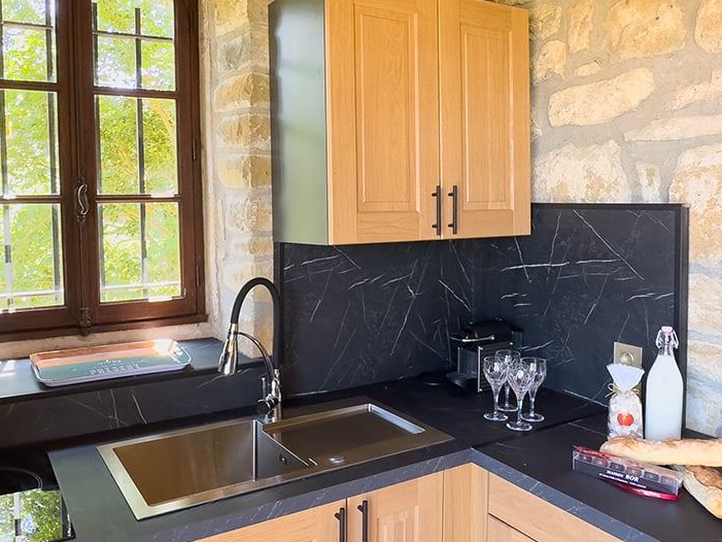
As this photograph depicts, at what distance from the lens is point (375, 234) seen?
5.53 feet

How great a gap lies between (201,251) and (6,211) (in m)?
0.60

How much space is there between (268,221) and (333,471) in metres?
0.79

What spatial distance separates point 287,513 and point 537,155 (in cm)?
135

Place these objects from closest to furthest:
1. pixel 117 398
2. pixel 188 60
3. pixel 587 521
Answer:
pixel 587 521
pixel 117 398
pixel 188 60

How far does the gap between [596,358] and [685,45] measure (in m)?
0.90

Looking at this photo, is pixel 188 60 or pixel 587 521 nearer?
pixel 587 521

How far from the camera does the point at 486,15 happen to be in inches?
73.4

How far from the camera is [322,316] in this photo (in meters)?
1.96

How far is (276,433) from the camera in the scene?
1747 mm

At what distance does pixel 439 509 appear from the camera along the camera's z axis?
160cm

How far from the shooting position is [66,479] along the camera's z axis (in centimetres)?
138

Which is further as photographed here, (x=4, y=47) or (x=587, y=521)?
(x=4, y=47)

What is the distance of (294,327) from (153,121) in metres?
0.80

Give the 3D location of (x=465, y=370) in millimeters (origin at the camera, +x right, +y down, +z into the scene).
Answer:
(325, 314, 2050)

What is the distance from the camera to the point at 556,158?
1.99 m

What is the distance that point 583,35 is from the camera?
187 cm

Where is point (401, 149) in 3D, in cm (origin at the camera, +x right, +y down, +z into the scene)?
(10, -34, 171)

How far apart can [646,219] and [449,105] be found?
2.05 feet

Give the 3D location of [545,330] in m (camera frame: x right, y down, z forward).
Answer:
(0.59, 0.18, 2.07)

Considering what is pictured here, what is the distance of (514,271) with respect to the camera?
2.15 meters

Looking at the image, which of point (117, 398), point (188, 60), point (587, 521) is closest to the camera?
point (587, 521)
